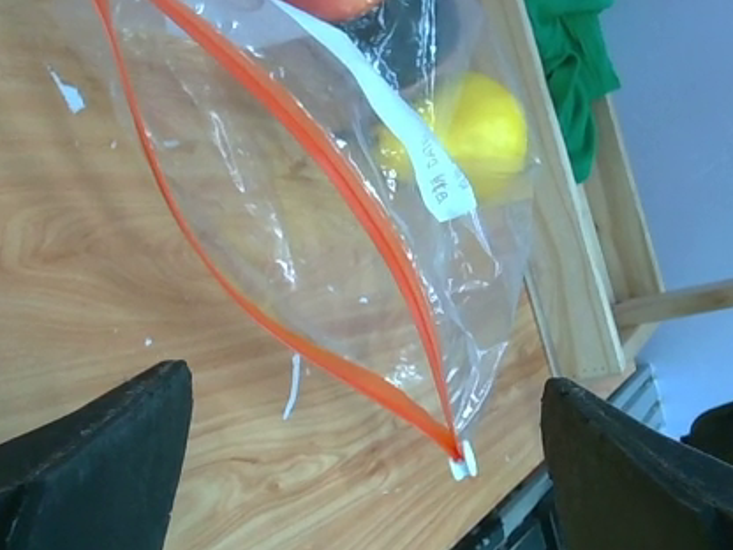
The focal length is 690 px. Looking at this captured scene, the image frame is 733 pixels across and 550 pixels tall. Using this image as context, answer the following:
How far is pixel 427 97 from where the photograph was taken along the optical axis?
33.0 centimetres

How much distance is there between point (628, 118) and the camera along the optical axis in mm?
778

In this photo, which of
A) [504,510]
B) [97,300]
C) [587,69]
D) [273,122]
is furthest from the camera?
[587,69]

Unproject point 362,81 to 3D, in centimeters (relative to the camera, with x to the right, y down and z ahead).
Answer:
(-0.1, -6.0, 21.7)

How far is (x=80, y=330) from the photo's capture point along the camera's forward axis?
8.38 inches

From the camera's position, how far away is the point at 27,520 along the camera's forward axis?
0.08 meters

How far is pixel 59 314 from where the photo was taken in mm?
209

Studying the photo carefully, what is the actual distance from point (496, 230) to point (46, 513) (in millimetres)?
217

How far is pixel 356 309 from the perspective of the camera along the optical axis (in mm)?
338

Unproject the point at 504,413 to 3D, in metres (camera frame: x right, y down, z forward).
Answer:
(0.090, 0.091, 0.447)

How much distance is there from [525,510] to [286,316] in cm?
24.2

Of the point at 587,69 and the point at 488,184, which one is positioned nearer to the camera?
the point at 488,184

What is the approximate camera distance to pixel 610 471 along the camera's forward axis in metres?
0.10

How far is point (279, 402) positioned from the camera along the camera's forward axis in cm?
27.8

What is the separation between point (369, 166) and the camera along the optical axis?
0.21 m

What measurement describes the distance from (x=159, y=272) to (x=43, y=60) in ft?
0.26

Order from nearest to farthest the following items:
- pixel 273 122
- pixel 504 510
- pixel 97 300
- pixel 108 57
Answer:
pixel 97 300
pixel 108 57
pixel 273 122
pixel 504 510

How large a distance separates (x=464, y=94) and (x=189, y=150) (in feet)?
0.50

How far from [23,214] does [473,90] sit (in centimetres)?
23.1

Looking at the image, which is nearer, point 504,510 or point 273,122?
point 273,122

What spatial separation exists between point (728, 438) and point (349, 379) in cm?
33.8

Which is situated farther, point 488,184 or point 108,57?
point 488,184

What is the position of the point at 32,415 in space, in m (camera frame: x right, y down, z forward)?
(-0.095, 0.040, 0.194)
